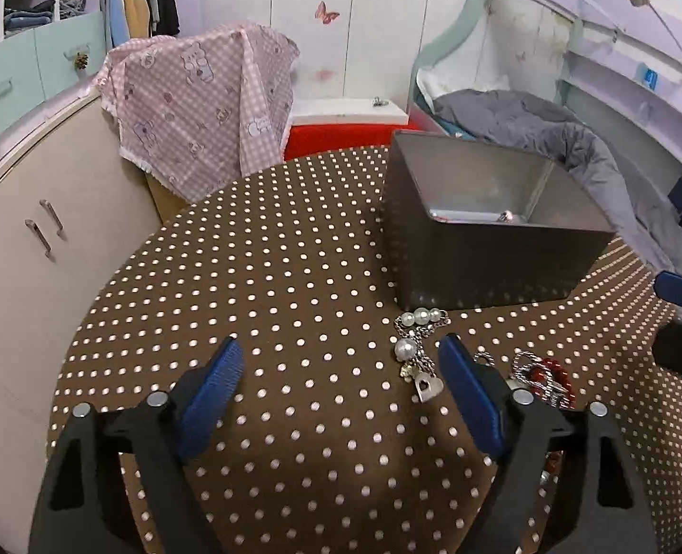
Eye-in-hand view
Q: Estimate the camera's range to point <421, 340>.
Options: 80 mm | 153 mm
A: 153 mm
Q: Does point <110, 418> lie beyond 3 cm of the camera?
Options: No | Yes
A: Yes
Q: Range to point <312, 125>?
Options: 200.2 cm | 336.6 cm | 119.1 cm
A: 119.1 cm
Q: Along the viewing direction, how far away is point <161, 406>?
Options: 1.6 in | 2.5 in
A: 2.5 in
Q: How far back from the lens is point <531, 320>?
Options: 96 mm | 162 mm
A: 162 mm
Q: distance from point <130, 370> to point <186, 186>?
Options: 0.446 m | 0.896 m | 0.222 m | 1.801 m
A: 0.896 m
